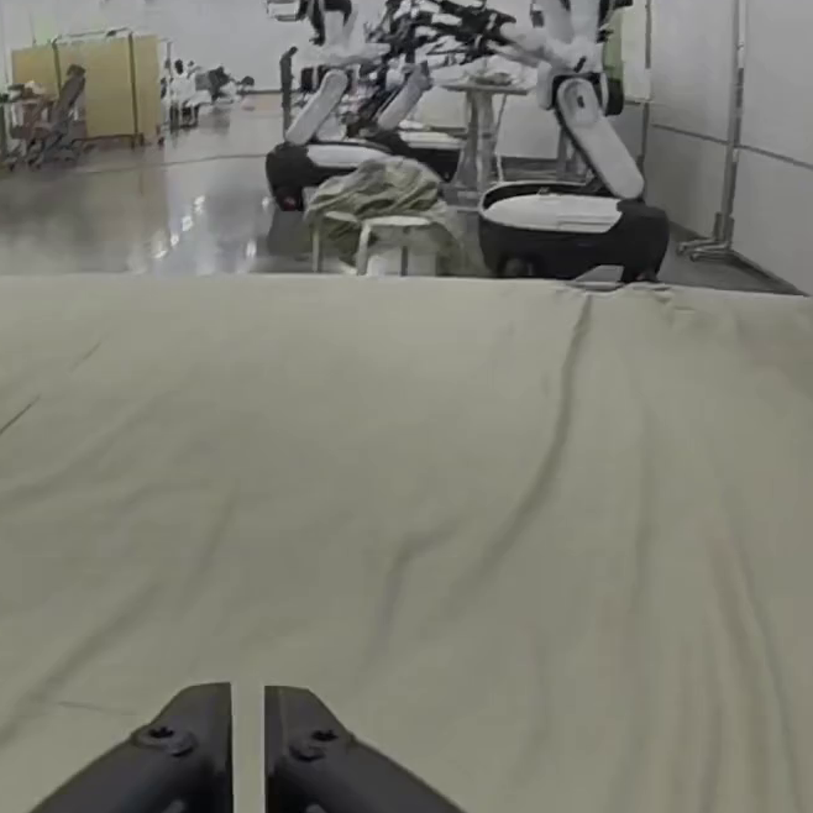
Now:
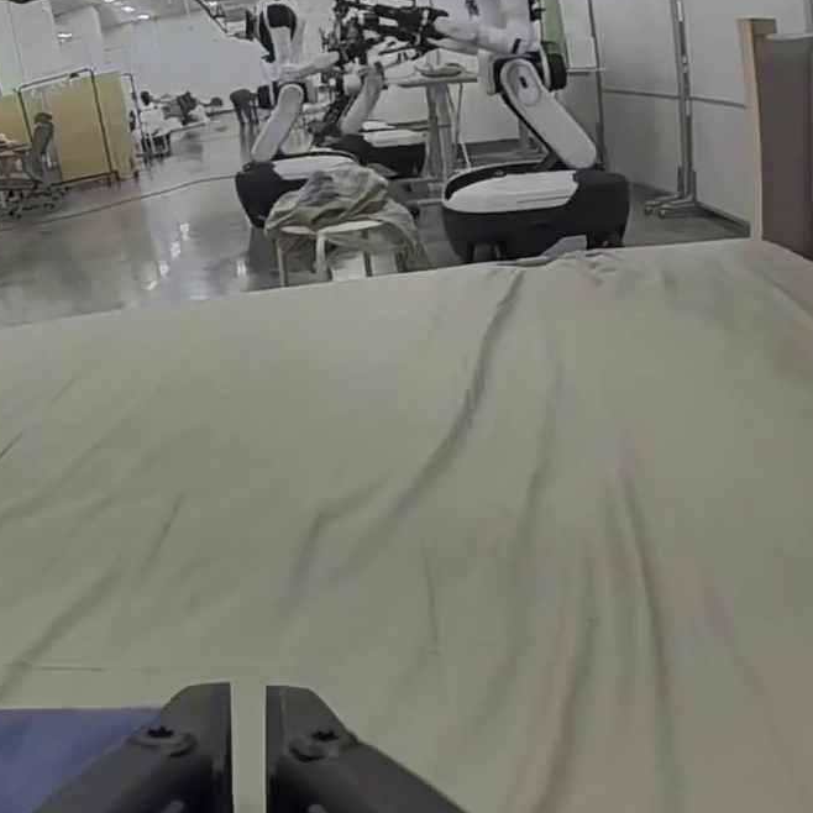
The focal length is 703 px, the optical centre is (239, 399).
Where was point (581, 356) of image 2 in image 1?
[666, 397]
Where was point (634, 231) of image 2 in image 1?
[669, 270]
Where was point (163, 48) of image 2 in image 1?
[203, 20]
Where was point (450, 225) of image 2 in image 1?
[485, 236]
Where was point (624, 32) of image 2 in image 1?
[680, 69]
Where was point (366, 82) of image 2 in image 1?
[410, 80]
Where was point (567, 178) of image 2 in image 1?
[611, 206]
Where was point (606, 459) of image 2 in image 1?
[709, 517]
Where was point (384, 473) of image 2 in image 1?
[472, 502]
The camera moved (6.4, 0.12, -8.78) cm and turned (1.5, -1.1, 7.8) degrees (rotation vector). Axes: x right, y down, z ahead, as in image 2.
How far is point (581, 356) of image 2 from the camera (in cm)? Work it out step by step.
Same point in image 1: (666, 397)
Lens distortion: too large to triangulate
Depth by eye ~ 68.8 cm
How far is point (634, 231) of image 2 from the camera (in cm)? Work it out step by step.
Same point in image 1: (669, 270)
Lens distortion: too large to triangulate
Depth by eye ~ 276.1 cm
